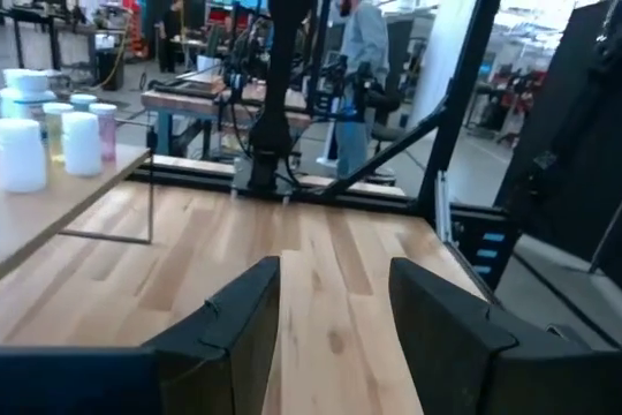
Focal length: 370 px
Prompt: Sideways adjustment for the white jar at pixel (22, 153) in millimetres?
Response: Estimate: 260 millimetres left.

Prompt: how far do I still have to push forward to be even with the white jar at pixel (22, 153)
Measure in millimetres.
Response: The white jar at pixel (22, 153): 222 millimetres.

